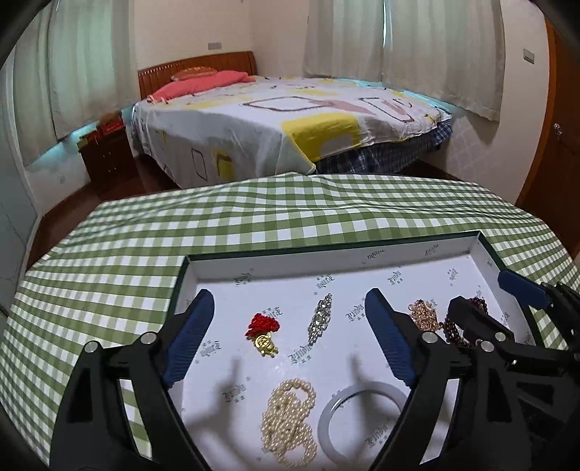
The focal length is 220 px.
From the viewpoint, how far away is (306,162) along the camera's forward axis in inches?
15.30

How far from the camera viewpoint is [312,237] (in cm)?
24.4

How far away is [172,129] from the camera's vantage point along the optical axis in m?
0.753

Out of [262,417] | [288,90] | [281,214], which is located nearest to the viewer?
[262,417]

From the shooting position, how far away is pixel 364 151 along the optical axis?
0.511m

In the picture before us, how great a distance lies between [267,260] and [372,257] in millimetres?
100

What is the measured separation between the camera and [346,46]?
1.236m

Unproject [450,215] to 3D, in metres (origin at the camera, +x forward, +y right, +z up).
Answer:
(0.270, 0.239, 0.027)

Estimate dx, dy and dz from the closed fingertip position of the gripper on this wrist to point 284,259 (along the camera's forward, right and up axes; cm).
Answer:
(6.6, -0.5, 1.2)

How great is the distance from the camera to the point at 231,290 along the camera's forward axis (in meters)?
0.200

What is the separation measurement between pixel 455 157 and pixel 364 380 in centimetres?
168.3

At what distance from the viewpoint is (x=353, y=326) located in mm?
169

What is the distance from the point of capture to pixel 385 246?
0.199 meters

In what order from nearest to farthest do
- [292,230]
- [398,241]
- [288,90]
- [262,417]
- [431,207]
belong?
[262,417]
[398,241]
[292,230]
[431,207]
[288,90]

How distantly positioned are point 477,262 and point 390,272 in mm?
129

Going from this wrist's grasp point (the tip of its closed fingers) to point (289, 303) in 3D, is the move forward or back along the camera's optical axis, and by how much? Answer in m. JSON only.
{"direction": "forward", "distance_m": 0.058}

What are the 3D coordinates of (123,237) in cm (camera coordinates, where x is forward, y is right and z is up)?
(25.3, -23.7, -0.5)

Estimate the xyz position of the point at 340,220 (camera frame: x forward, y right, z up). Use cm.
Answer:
(25.4, 5.8, 1.5)

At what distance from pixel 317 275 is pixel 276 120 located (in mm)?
329

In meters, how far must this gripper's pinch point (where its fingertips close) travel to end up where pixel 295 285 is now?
0.073

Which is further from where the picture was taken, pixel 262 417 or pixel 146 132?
pixel 146 132

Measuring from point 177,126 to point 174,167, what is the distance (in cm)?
28.4

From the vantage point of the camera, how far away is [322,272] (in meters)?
0.210

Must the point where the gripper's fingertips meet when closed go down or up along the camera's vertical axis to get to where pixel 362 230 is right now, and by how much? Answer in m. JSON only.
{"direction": "up", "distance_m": 0.038}

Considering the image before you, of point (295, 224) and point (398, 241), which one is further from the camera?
point (295, 224)

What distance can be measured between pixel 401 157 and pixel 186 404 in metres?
0.934

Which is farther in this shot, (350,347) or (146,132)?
(146,132)
